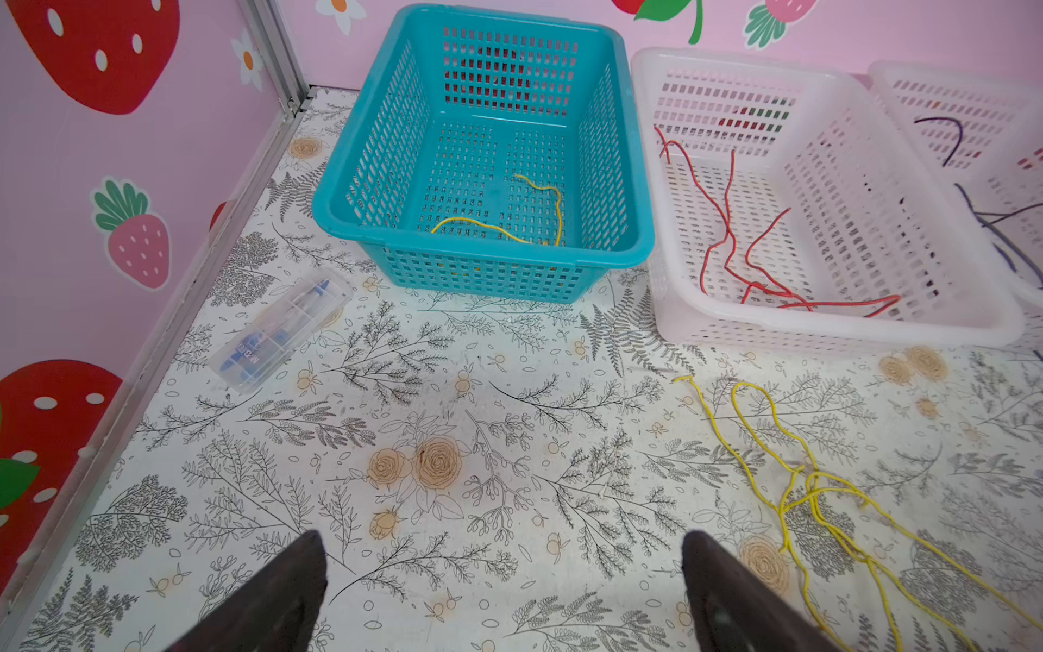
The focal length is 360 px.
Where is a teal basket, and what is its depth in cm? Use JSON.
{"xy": [494, 96], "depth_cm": 48.8}
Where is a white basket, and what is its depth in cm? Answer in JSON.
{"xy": [864, 240], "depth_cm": 37.0}
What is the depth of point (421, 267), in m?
0.318
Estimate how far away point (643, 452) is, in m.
0.310
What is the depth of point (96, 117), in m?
0.307
